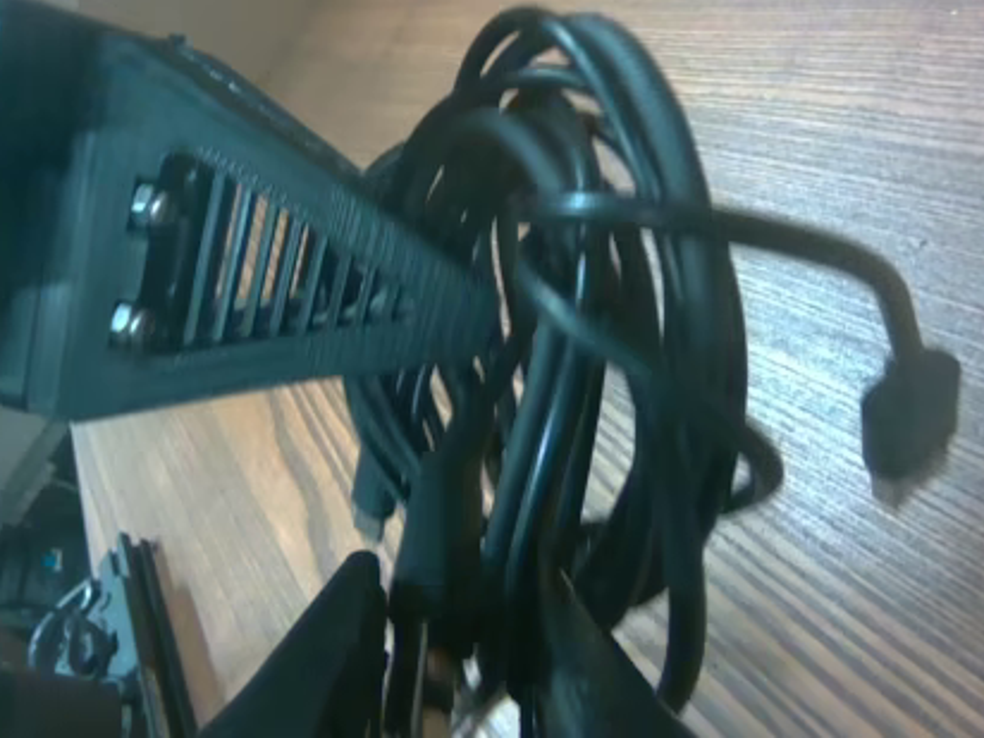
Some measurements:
Measured end to end, the dark plug at pixel column 908, row 407 is approximately 4.1 cm.
The z-distance from the camera to the dark plug at pixel column 908, row 407 is 20.4 cm.
